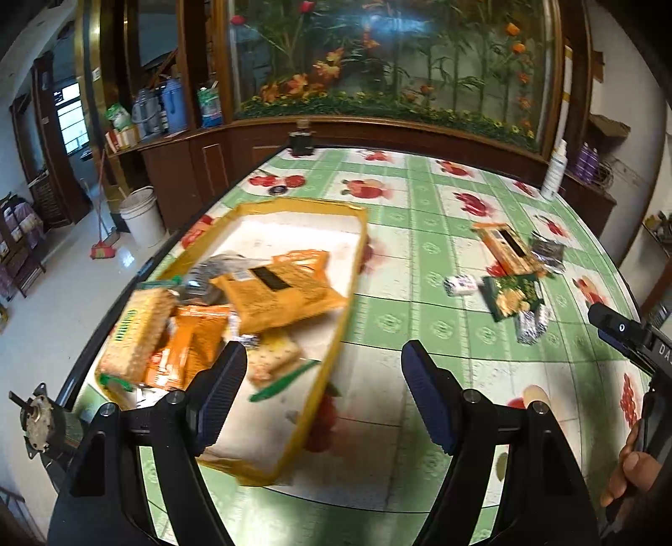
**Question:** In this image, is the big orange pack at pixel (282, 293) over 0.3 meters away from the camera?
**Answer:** no

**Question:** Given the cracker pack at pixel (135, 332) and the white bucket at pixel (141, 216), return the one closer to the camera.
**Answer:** cracker pack

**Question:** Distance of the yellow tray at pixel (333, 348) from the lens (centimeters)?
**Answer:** 16.5

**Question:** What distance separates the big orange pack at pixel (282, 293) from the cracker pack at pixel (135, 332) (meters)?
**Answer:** 0.122

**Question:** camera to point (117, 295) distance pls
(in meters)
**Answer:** 1.277

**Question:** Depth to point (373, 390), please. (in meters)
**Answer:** 0.186

